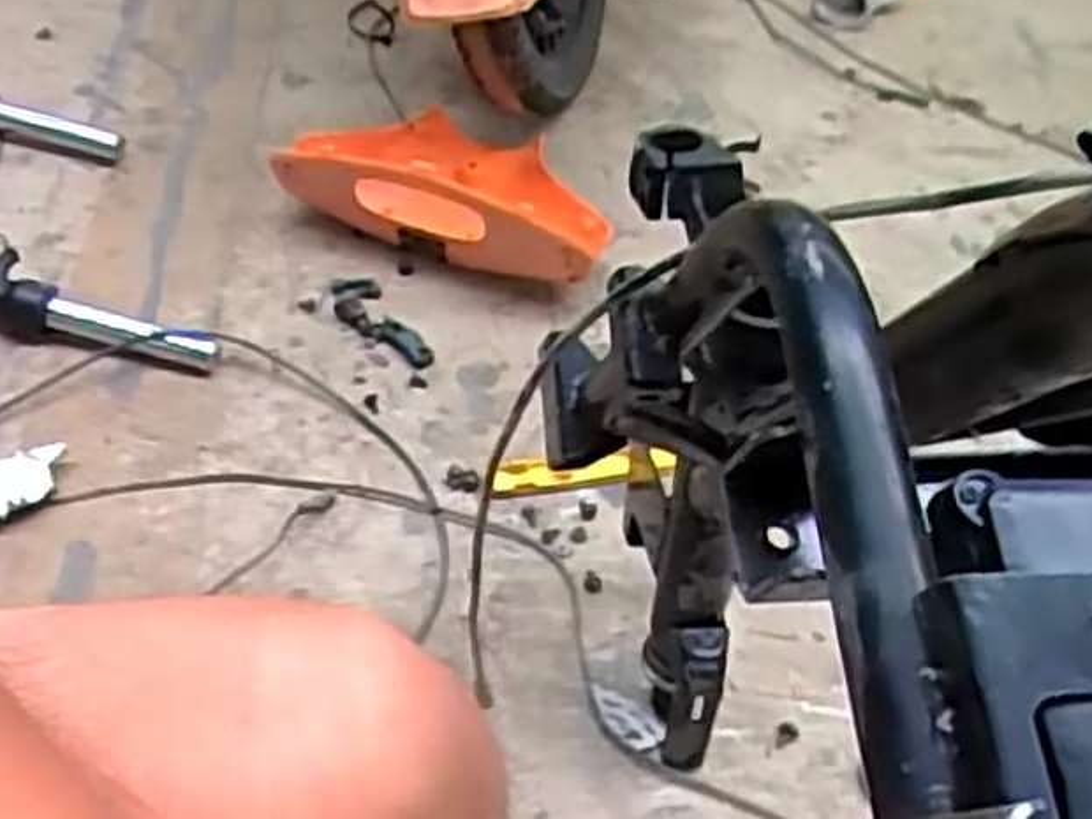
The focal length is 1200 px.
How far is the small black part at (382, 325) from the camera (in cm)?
96.8
